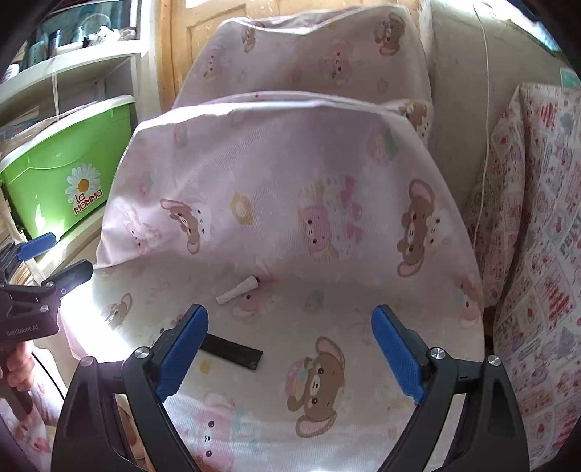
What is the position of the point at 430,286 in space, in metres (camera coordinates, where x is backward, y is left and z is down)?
(-0.212, -0.157, 0.046)

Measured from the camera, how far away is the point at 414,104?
20.5 cm

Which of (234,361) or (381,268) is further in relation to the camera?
(381,268)

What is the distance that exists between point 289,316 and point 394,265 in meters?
0.12

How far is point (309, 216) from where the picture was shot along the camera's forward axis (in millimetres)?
204

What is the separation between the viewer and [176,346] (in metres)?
0.07

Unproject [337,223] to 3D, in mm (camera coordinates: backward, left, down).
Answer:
(-204, -44, -20)

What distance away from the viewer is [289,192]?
0.643 feet

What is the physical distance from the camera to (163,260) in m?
0.30

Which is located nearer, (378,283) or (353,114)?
(353,114)

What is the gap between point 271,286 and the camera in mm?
260

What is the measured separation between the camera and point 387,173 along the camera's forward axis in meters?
0.17

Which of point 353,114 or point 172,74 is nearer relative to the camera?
point 353,114

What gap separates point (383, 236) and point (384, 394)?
0.486 ft

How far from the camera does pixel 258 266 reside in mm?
258

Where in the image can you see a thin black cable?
(51, 375)

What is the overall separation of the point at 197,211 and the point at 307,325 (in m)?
0.18

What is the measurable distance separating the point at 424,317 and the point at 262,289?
193mm
